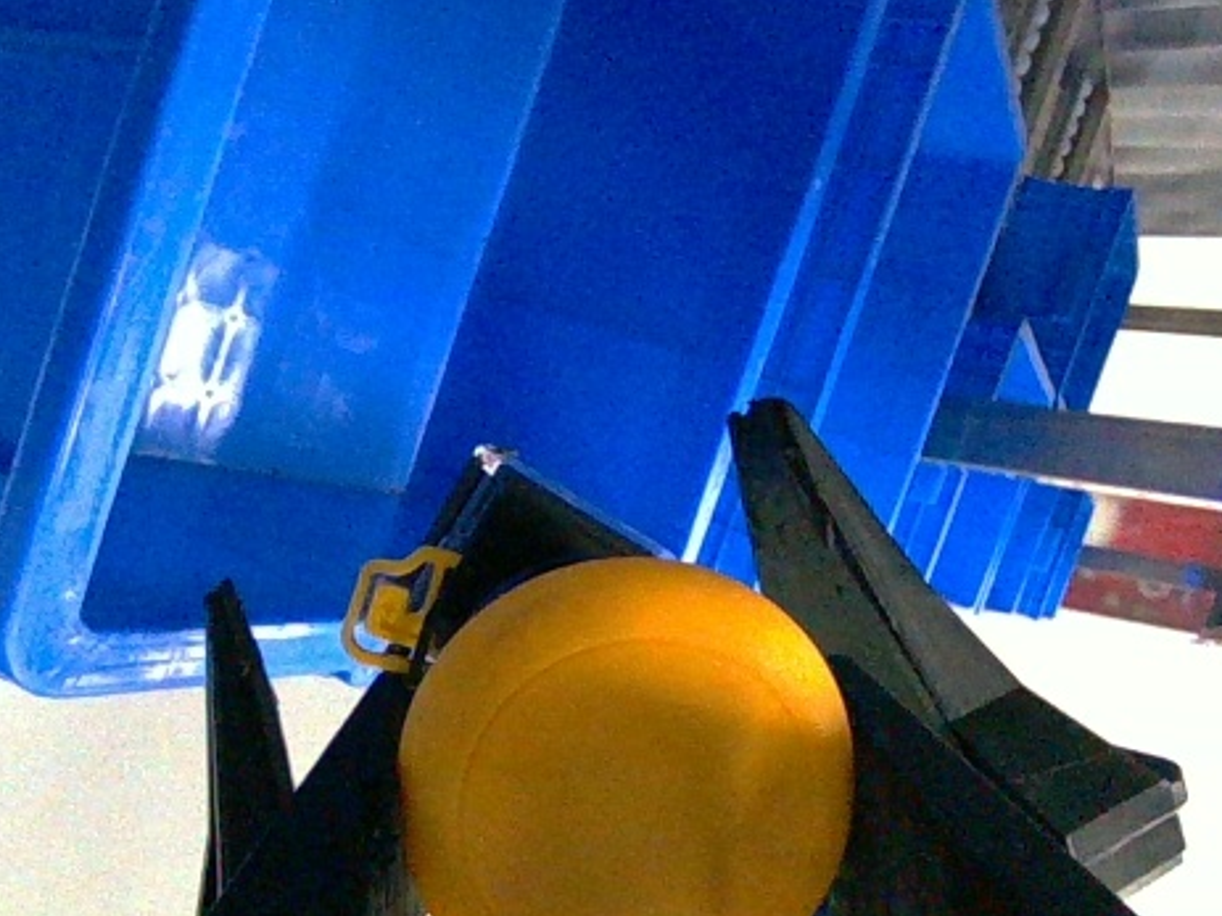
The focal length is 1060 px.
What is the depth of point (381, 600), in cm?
10.8
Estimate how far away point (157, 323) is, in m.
0.211
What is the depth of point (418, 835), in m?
0.083
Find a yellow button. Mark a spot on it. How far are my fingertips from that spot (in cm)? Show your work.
Where the fingertips would meet: pixel (590, 692), depth ≈ 10.2 cm
Yellow button: pixel (626, 774), depth ≈ 8.1 cm
Forward = object depth - fingertip depth = 8.1 - 10.2 = -2.1 cm
Right of the fingertips ≈ 0.1 cm
Down from the fingertips ≈ 0.2 cm
Total distance = √(forward² + right² + down²) = √((-2.1)² + 0.1² + 0.2²) = 2.1 cm
